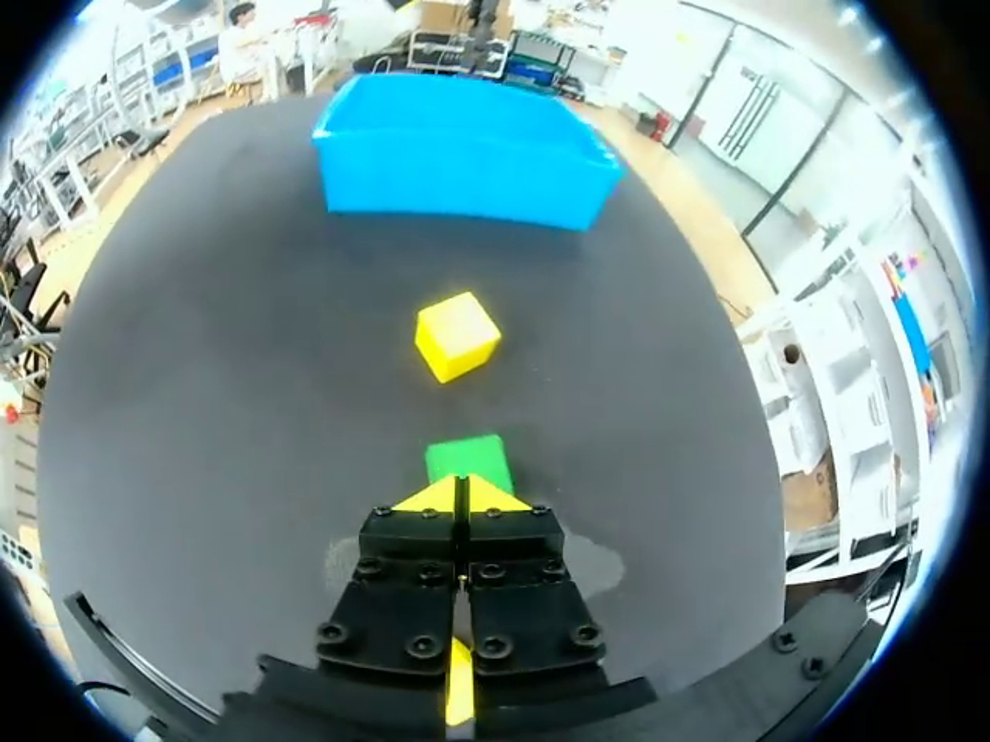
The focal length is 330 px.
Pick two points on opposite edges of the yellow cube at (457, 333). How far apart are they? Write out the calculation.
Actual size ≈ 3.9 cm
Endpoints: (422, 356), (486, 315)
Size in pixels = sqrt((486 - 422)^2 + (356 - 315)^2) = 76 px
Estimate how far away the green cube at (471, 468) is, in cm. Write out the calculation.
Actual size ≈ 3.4 cm
Endpoints: (429, 476), (505, 463)
Size in pixels = sqrt((505 - 429)^2 + (476 - 463)^2) = 77 px
Distance from the camera = focal length * actual size / size in pixels = 330 * 3.4 / 77 = 14.6 cm
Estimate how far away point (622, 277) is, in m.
0.234
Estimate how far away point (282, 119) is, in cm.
27.8
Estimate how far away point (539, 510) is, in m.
0.086
